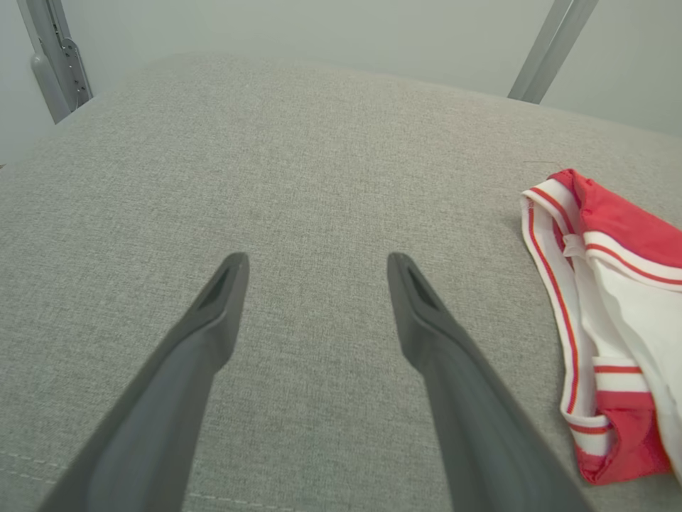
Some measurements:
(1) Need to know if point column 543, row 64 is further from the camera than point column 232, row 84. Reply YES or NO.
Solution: YES
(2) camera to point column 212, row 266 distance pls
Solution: 7.7 in
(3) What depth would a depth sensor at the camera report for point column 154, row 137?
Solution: 10.5 in
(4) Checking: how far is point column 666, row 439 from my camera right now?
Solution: 6.7 in
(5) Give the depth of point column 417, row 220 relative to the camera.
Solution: 9.6 in
